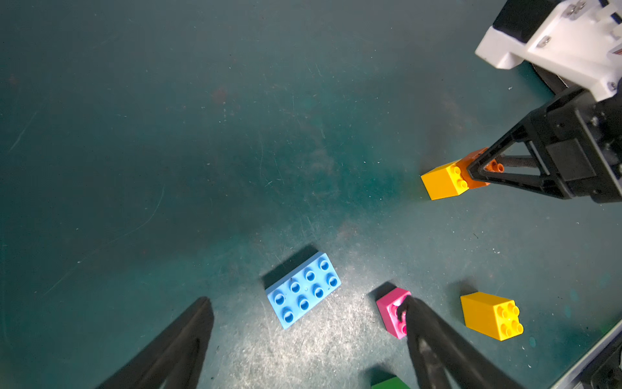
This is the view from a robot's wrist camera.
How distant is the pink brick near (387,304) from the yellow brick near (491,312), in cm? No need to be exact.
about 11 cm

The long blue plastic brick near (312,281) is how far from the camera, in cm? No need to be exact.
about 19 cm

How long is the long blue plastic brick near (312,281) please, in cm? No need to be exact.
about 6 cm

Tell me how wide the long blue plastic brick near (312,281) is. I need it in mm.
about 35 mm

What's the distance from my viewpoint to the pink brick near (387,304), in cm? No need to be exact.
about 22 cm

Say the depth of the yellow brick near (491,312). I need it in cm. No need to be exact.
about 23 cm

